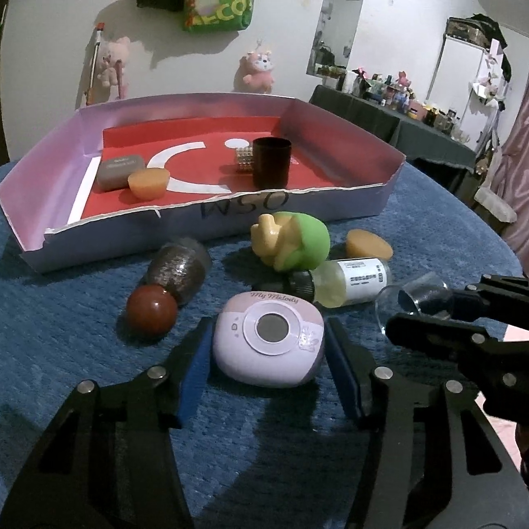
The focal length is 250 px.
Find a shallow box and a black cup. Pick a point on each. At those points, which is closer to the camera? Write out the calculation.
Shallow box: pixel (344, 173), depth ≈ 27.7 cm
Black cup: pixel (271, 153), depth ≈ 20.4 cm
Depths: 20.4 < 27.7
Answer: black cup
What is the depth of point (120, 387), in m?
0.068
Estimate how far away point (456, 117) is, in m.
1.283
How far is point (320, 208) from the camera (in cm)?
19.0
